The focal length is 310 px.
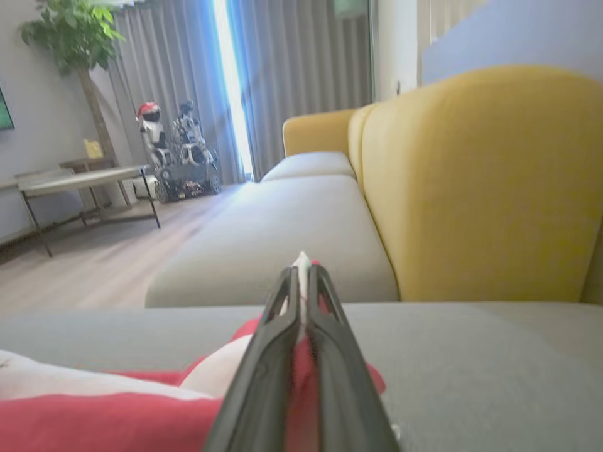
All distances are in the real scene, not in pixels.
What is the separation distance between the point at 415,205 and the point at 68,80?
381.3cm

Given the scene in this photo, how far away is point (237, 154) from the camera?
12.590 ft

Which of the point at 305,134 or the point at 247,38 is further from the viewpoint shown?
the point at 247,38

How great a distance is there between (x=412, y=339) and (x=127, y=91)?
438.1 cm

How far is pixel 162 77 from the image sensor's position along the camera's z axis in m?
3.664

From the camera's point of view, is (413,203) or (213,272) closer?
(413,203)

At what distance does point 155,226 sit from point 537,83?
248.4 cm

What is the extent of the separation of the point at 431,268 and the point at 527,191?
18.7 centimetres

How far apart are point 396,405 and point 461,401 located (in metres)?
0.059

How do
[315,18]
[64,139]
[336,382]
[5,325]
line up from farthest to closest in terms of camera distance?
[315,18] → [64,139] → [5,325] → [336,382]

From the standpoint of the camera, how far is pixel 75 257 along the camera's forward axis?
1.955 meters

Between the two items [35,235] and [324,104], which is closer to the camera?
[35,235]

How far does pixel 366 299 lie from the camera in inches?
24.10

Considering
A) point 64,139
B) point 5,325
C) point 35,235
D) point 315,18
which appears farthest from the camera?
point 315,18

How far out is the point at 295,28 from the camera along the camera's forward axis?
11.114ft

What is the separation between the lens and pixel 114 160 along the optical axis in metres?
3.114

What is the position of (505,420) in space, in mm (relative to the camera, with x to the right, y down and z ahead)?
(170, 161, 240)

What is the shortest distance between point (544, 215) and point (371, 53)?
3356 mm

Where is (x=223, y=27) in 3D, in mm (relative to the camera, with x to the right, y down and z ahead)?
(-834, -2128, 3457)

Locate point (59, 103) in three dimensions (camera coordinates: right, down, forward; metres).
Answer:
(-2.280, -1.156, 2.936)

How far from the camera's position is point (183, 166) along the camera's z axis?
3.430 m

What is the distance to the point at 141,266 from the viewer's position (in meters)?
1.681

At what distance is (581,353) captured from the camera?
0.305 m
